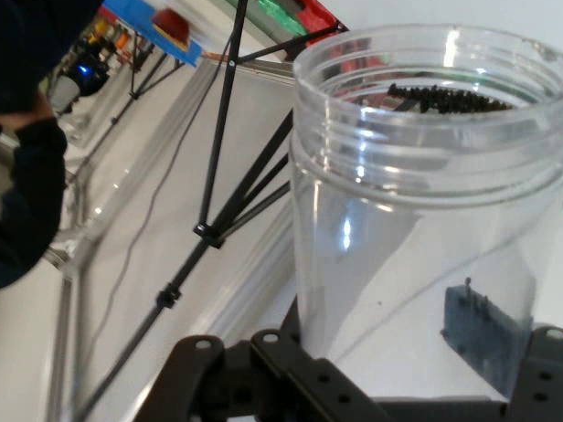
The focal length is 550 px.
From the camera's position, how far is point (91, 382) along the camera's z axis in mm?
1989

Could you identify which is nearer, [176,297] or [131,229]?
[176,297]

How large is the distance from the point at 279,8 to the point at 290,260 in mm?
532

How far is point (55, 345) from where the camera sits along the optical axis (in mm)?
2573

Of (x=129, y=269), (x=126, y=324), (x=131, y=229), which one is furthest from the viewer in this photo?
(x=131, y=229)

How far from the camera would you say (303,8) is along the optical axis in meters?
1.033

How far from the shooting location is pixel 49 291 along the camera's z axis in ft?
9.721

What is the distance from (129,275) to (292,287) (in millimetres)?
1379

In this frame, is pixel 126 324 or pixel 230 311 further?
pixel 126 324

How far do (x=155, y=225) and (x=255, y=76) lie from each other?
78.1cm

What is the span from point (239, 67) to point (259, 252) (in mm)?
1297

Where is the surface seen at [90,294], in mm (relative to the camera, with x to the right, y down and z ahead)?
(-938, 413, 2737)

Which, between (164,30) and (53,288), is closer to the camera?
(164,30)

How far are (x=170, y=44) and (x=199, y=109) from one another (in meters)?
0.575

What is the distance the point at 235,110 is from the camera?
7.402 ft

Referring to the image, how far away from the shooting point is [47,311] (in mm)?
2804

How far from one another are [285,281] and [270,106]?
36.20 inches

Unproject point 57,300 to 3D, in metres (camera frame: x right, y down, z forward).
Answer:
(-1.124, 0.452, 2.791)

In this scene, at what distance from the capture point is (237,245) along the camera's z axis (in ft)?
4.838

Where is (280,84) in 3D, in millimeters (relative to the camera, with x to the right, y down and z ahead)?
(-5, -451, 1970)

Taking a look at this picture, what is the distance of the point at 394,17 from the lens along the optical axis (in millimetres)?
669

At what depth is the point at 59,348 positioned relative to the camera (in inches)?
101.38

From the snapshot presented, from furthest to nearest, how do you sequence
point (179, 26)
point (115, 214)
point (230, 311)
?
point (115, 214)
point (179, 26)
point (230, 311)
